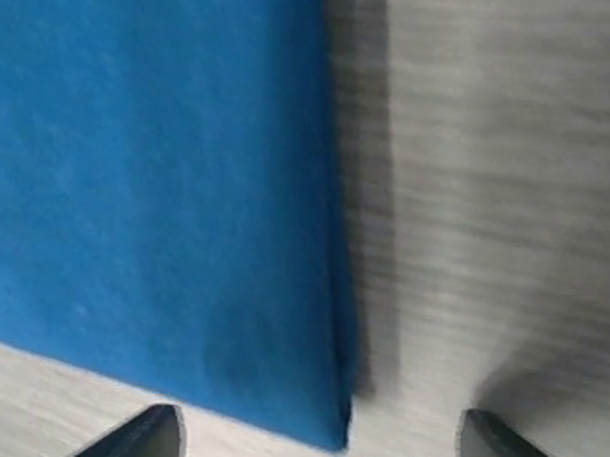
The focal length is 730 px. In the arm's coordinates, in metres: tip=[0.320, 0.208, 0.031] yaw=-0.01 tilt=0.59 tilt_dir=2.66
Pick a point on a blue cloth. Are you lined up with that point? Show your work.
Blue cloth: pixel (30, 110)
Where the gripper would land: (324, 410)
Gap right in the picture ≈ -0.071 m
Gap up in the picture ≈ 0.050 m
Picture right, in the arm's axes = (cos(yaw), sin(yaw)) = (cos(-0.01), sin(-0.01)) = (1.000, -0.010)
Picture up, in the arm's axes = (-sin(yaw), cos(yaw)) = (0.010, 1.000)
Move = gap right · picture right + gap up · picture up = -0.071 · (1.000, -0.010) + 0.050 · (0.010, 1.000) = (-0.070, 0.051) m
Target = tip + move = (0.320, 0.208) + (-0.070, 0.051) = (0.250, 0.259) m
Length of the move = √((-0.070)² + 0.051²) = 0.087 m
Lined up (within 0.02 m)? 0.087 ≥ 0.02, so no
